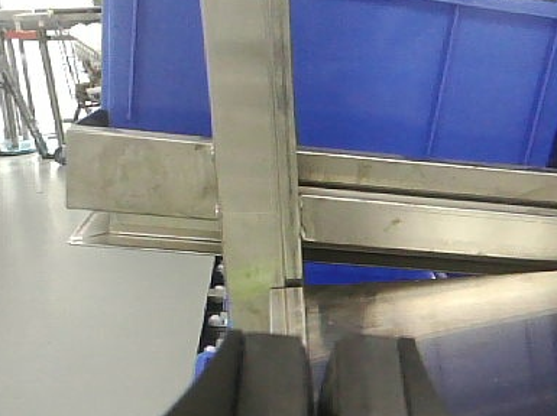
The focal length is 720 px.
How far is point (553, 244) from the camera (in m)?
0.590
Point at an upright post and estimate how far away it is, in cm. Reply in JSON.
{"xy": [249, 129], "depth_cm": 53.2}
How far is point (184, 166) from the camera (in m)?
0.586
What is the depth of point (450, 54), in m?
0.659
